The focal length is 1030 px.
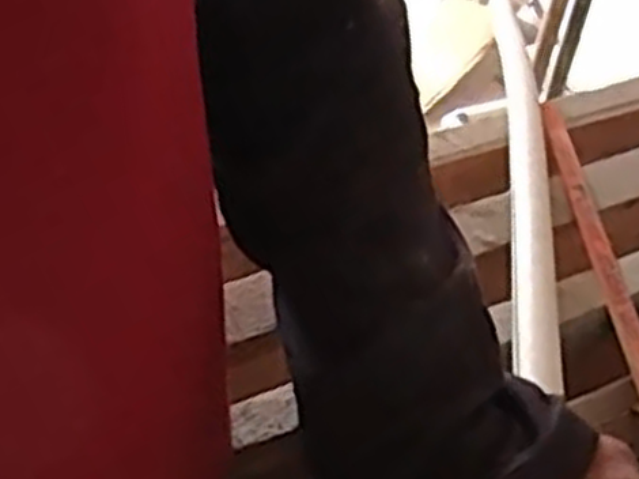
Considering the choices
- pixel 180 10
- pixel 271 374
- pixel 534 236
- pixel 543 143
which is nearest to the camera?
pixel 180 10

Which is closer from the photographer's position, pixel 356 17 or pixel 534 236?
pixel 356 17

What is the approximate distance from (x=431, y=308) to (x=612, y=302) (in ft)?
0.637

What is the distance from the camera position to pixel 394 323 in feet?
1.173

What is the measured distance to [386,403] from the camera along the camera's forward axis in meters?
0.358

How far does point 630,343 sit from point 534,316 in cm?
5.1

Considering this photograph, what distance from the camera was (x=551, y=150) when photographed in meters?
0.636

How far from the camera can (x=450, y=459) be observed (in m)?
0.343

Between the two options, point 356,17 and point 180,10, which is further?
point 356,17

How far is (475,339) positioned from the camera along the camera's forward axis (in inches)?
14.13

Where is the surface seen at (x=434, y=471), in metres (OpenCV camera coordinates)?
(0.038, 0.077, 0.345)

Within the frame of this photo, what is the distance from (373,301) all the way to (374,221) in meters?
0.028

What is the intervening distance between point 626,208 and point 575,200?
30 mm

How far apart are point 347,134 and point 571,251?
0.241m

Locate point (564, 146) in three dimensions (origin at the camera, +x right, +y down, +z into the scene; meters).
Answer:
(0.153, -0.058, 0.641)

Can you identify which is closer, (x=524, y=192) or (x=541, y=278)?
(x=541, y=278)

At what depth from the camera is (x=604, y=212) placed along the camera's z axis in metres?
0.592

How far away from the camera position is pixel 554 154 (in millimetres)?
635

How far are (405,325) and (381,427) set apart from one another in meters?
0.037

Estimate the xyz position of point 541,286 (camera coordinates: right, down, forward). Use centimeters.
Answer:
(10.8, 2.3, 49.9)

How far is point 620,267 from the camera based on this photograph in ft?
1.792

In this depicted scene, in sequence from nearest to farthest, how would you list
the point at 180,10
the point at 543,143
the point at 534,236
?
the point at 180,10 → the point at 534,236 → the point at 543,143

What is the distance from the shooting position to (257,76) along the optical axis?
0.357 metres
